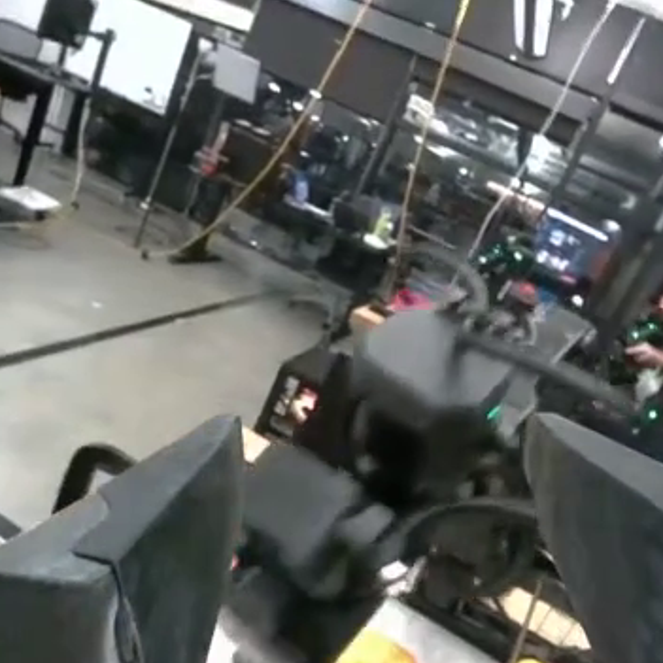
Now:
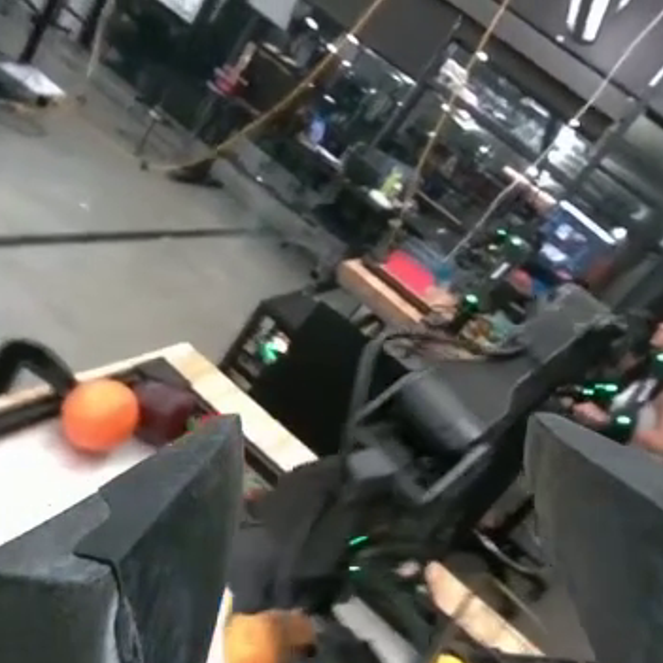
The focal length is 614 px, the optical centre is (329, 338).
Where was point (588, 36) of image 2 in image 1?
[539, 51]
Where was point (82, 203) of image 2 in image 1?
[95, 302]
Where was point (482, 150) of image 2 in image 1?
[462, 172]
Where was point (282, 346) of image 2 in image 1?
[309, 402]
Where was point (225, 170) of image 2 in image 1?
[221, 243]
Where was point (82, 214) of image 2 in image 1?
[97, 313]
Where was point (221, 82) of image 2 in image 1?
[203, 163]
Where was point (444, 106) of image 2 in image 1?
[418, 139]
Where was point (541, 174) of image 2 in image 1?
[524, 185]
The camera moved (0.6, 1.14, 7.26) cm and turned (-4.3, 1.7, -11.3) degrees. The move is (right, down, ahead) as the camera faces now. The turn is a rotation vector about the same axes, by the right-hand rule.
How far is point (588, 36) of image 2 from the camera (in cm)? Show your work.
Match in image 1: (539, 51)
Lens distortion: small
With the camera's turn undone = (539, 51) rotated by (4.3, -1.7, 11.3) degrees = (584, 44)
Disparity in y = 44 - 36 = 8 px, too small to triangulate
Depth ~ 381.4 cm
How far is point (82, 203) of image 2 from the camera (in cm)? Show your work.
Match in image 1: (95, 302)
Lens distortion: small
With the camera's turn undone = (95, 302) rotated by (4.3, -1.7, 11.3) degrees = (88, 207)
Disparity in x = 88 - 82 = 6 px, too small to triangulate
Depth ~ 327.1 cm
